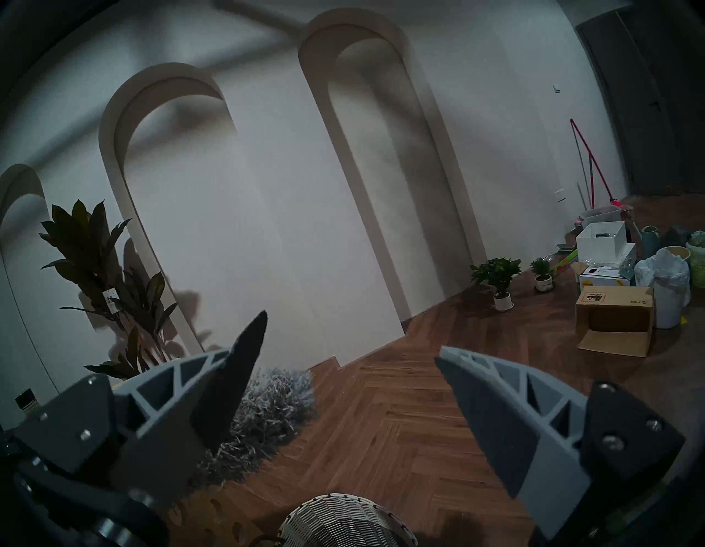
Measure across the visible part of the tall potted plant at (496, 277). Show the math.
Physical span ≈ 34.1 cm
Endpoints: (495, 258), (499, 310)
Span in pixels = √((499 - 495)² + (310 - 258)²) = 52 px
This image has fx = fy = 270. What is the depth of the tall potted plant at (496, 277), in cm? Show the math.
Distance from the camera = focal length · physical span / span in pixels = 270 · 34.1 / 52 = 177.1 cm
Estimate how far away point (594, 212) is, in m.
1.86
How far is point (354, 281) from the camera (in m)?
1.72
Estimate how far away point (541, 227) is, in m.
2.02
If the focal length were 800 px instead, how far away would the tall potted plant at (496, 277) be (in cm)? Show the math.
Distance from the camera = focal length · physical span / span in pixels = 800 · 34.1 / 52 = 524.6 cm
